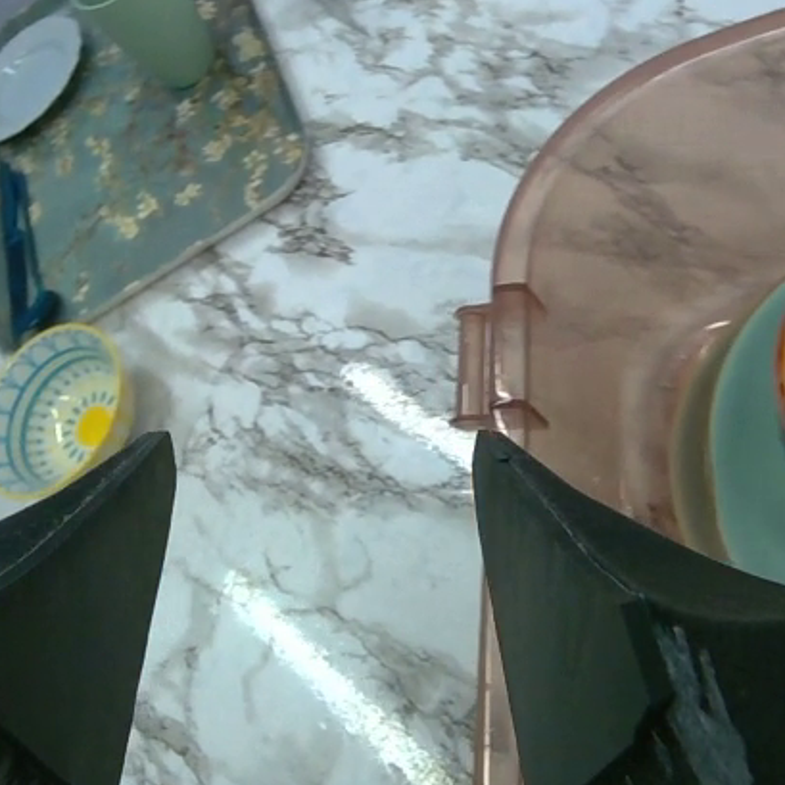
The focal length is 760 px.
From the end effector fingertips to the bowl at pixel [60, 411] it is forty-five centimetres.
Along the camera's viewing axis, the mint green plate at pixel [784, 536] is twenty-seven centimetres out.
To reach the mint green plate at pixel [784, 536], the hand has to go right.
